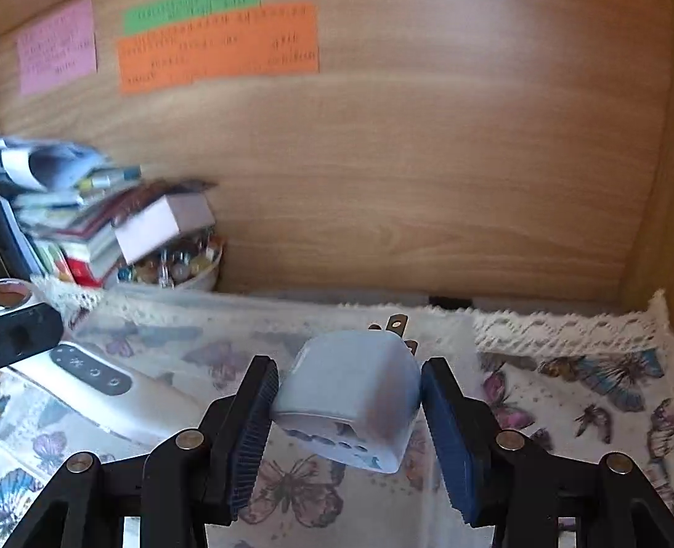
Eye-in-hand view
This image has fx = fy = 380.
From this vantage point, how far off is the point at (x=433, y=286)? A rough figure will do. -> Approximately 37 centimeters
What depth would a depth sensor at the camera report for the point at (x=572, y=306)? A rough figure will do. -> Approximately 34 centimeters
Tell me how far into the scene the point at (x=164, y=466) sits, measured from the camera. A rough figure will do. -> Approximately 6 centimeters
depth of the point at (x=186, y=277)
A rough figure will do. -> Approximately 32 centimeters
